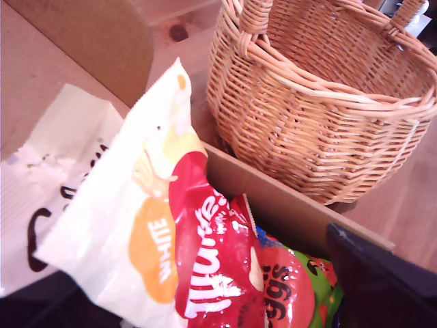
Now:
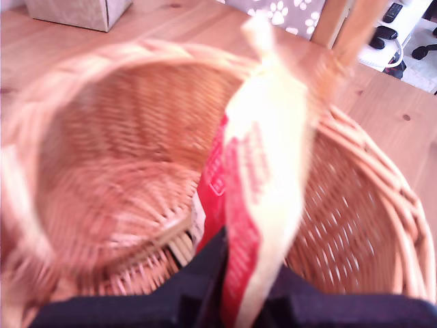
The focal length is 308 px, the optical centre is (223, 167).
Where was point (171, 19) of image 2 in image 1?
out of view
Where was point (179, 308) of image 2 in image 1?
on the gripper
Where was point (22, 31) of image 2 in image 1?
out of view
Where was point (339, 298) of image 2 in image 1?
on the gripper
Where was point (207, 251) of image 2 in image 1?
on the gripper
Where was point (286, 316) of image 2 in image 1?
on the gripper
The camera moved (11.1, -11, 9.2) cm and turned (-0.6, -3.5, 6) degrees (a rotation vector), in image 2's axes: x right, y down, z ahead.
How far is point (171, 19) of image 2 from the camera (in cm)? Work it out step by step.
Same point in image 1: out of view, so can't triangulate
Depth ≈ 46.5 cm
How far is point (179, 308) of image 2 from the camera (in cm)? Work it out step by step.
Same point in image 1: it moves with the camera, so can't triangulate
Depth ≈ 5.6 cm
